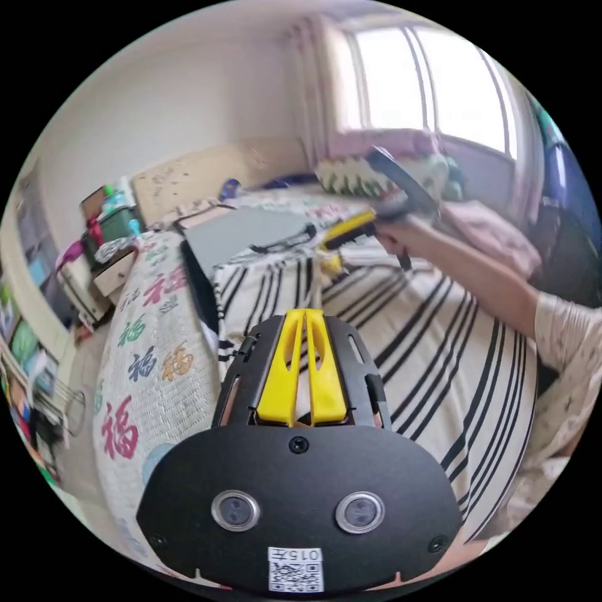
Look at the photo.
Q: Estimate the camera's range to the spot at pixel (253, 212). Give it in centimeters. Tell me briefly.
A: Relative to the camera, the spot at pixel (253, 212) sits at a depth of 113.4cm.
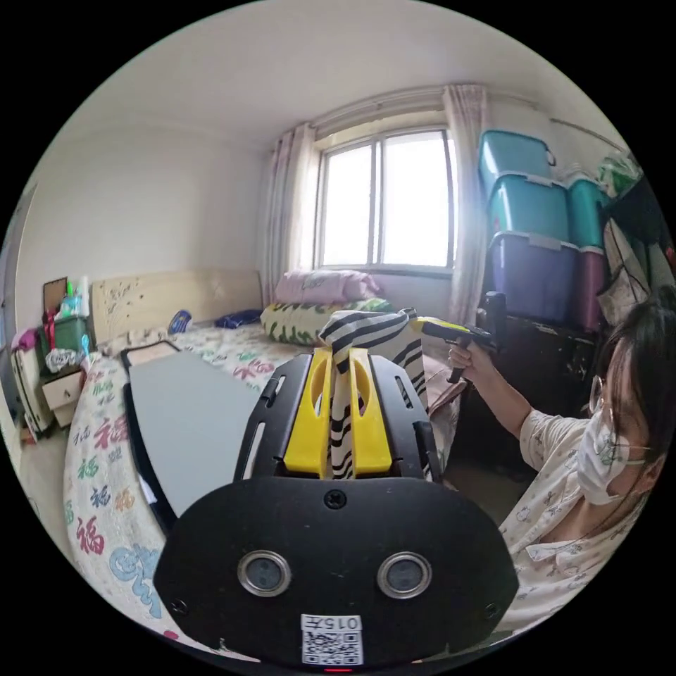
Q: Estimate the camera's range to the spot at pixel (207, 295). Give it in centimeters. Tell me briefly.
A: Relative to the camera, the spot at pixel (207, 295) sits at a depth of 247.3cm.
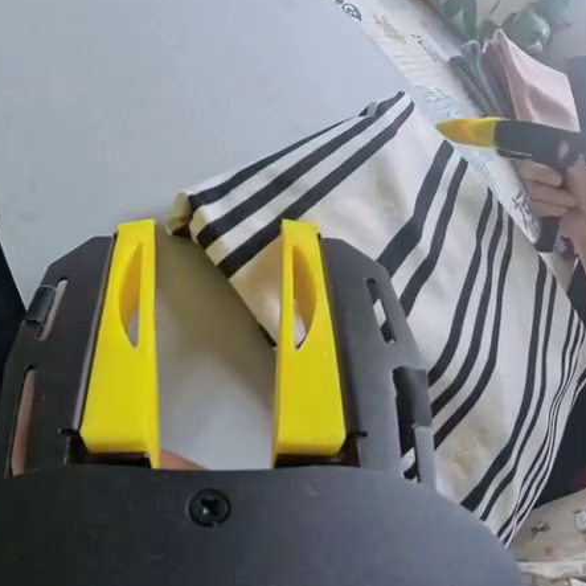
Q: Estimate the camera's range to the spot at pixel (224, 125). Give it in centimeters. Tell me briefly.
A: Relative to the camera, the spot at pixel (224, 125) sits at a depth of 30.6cm.
